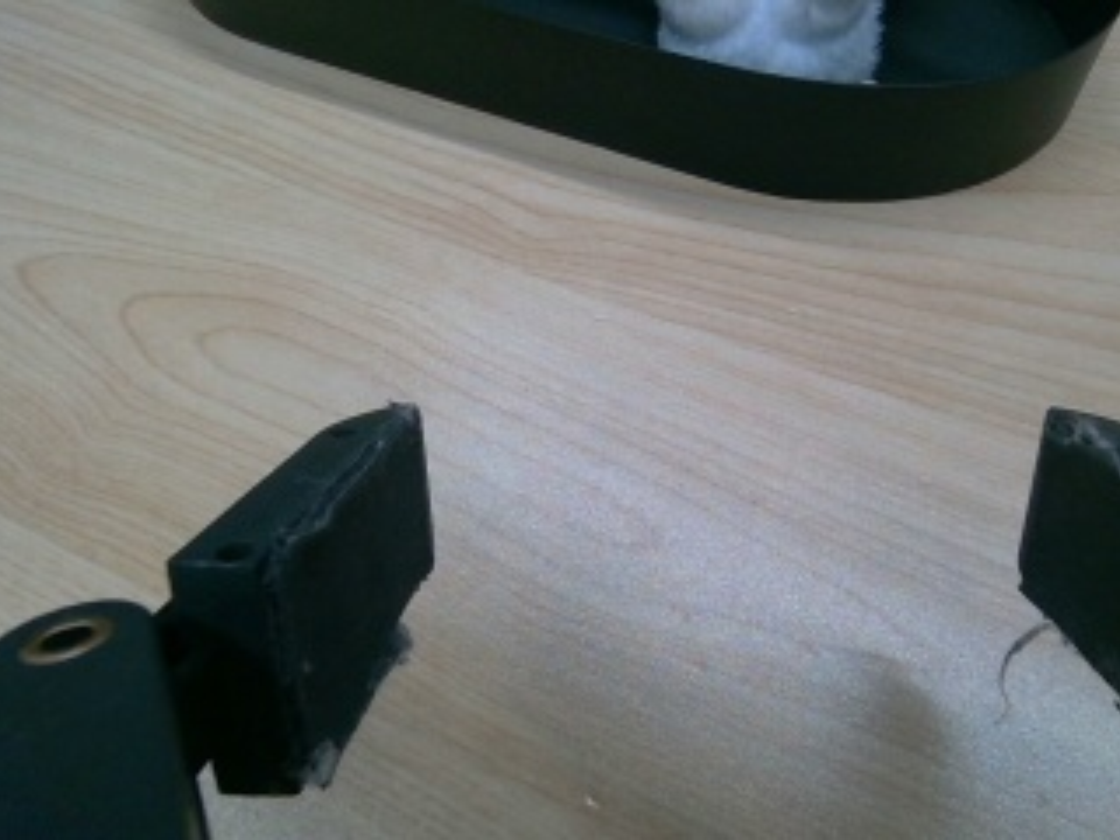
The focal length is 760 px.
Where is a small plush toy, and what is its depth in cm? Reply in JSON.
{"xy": [806, 40], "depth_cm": 16.3}
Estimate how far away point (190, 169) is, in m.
0.19
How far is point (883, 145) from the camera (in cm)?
16.9
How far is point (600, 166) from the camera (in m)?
0.19
